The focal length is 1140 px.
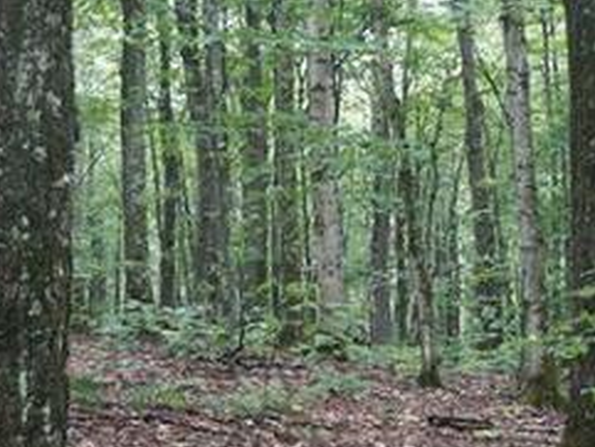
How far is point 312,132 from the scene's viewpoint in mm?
13531

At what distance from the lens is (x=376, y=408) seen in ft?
37.8

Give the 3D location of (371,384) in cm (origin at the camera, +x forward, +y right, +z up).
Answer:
(1322, 87, -186)

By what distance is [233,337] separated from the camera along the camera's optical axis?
14648 millimetres

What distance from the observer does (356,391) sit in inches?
487

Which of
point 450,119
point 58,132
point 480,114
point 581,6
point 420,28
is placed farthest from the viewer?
point 450,119

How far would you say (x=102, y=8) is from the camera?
16.6 m

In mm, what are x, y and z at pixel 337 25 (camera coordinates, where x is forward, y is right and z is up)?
(14712, 523, 2526)

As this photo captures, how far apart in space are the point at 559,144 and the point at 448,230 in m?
8.84

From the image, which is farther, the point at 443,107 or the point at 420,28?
the point at 443,107

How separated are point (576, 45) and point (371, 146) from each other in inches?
223

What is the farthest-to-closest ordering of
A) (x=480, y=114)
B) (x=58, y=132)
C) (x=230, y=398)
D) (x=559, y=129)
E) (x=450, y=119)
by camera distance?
(x=450, y=119) → (x=559, y=129) → (x=480, y=114) → (x=230, y=398) → (x=58, y=132)

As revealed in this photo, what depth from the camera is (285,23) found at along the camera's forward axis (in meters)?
15.9

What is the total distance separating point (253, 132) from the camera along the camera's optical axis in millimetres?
17034

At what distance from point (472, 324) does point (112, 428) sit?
80.0 ft

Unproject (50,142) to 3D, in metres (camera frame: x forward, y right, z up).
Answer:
(4.79, -0.99, 0.33)

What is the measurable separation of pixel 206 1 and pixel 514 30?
525 cm

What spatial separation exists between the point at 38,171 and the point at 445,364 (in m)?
14.1

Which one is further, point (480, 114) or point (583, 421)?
point (480, 114)

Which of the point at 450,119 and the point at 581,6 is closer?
the point at 581,6

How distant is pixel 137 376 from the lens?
1210 cm

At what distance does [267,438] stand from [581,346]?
10.6 feet

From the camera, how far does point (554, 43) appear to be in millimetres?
26509
